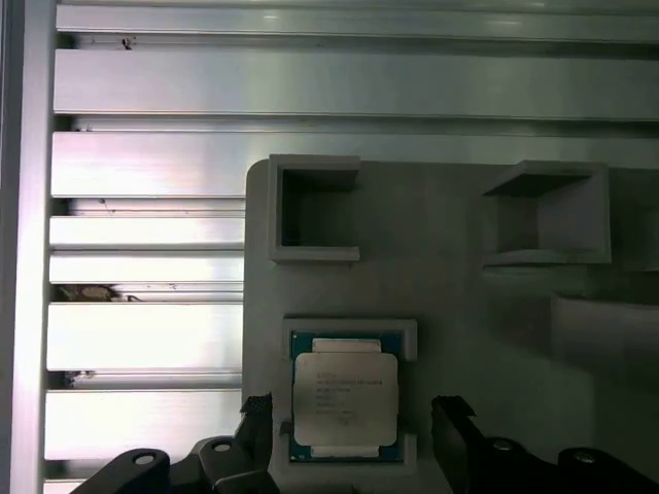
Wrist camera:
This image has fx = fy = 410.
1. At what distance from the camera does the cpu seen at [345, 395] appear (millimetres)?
about 167 millimetres
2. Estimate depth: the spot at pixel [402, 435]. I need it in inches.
about 6.7 inches
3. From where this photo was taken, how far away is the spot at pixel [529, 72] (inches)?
about 7.8 inches
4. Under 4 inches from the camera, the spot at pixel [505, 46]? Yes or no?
no
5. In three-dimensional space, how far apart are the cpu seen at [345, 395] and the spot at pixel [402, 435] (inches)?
about 1.2 inches
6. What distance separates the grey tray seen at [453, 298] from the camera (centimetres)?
about 18.5 centimetres
